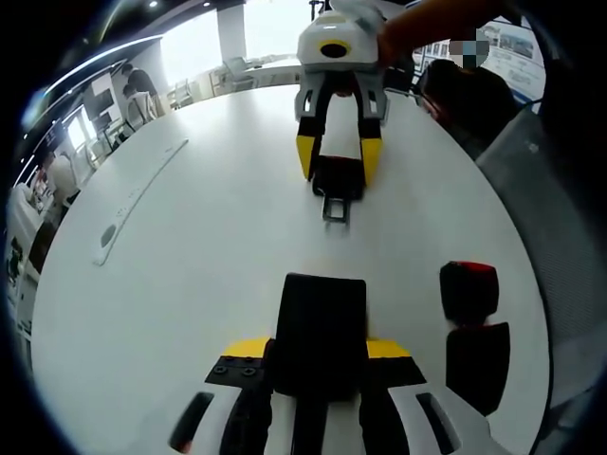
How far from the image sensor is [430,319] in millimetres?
128

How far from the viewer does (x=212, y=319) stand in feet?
0.435

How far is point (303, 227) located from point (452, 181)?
0.222m

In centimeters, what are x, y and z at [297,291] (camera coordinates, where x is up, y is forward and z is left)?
(-2.8, 11.0, 0.9)

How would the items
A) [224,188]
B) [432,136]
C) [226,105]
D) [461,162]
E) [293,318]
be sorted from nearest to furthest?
[293,318] → [224,188] → [461,162] → [432,136] → [226,105]

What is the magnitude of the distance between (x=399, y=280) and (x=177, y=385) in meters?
0.198

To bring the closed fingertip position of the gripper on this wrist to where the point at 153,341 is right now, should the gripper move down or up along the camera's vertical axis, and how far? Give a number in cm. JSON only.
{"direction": "down", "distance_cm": 2.7}

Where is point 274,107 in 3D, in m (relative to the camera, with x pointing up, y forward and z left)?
(0.318, 0.391, 0.091)

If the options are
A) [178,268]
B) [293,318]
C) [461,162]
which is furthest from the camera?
[461,162]

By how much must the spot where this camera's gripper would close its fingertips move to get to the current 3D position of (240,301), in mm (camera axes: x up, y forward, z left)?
(13, 26, 59)

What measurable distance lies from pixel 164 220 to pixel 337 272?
0.683 feet

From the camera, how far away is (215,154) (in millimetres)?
271

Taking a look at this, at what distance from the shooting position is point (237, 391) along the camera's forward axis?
0.054m

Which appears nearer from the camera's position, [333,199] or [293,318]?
[293,318]

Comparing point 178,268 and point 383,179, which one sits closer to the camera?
point 178,268

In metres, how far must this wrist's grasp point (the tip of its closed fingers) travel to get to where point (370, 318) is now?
0.042

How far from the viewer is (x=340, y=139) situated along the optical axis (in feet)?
0.906

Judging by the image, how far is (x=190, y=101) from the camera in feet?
8.517

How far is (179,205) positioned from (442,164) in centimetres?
37.6

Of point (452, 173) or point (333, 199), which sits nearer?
point (333, 199)

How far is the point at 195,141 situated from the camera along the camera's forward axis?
31.4 centimetres

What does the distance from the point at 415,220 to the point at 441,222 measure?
0.033 meters

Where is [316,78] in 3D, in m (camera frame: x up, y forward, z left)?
(0.181, 0.167, -0.003)

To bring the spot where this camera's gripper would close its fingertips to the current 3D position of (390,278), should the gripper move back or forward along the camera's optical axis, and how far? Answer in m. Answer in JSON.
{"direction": "forward", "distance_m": 0.035}

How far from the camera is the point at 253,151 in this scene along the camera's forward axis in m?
0.264

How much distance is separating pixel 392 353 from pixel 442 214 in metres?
0.172

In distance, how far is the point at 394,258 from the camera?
16.1 cm
